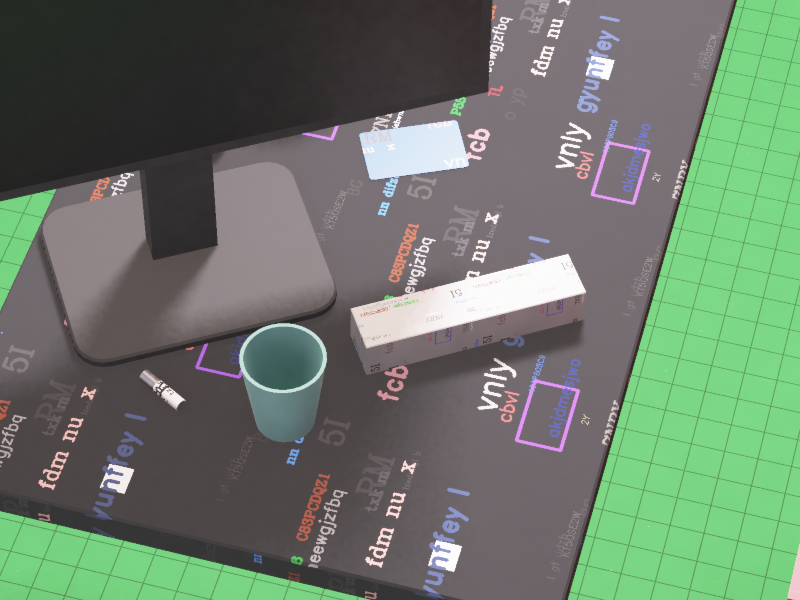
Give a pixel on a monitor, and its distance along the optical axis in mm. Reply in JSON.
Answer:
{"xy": [168, 127], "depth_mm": 2230}

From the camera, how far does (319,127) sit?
7.496 feet

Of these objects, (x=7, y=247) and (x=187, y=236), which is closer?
(x=187, y=236)

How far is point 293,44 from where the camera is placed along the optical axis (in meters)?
2.20

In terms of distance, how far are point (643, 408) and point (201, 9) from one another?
1400 mm

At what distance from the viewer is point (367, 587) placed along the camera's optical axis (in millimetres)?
2193

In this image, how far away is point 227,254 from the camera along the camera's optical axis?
2.37 m

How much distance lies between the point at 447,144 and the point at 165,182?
284 mm

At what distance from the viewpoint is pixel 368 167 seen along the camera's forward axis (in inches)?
96.11

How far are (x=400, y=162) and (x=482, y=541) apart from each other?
1.282 feet

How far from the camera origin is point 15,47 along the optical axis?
2.11 metres

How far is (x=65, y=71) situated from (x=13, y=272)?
1423 mm

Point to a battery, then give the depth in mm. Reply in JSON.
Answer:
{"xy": [162, 390], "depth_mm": 2281}

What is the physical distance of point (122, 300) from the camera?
7.669ft

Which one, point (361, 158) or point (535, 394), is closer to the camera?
point (535, 394)

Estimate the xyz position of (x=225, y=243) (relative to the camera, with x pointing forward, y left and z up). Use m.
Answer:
(2.376, 0.145, 0.047)

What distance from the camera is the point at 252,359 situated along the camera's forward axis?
2240mm

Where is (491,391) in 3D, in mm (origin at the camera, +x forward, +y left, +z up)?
(2296, -73, -73)

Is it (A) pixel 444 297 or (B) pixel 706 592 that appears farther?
(B) pixel 706 592
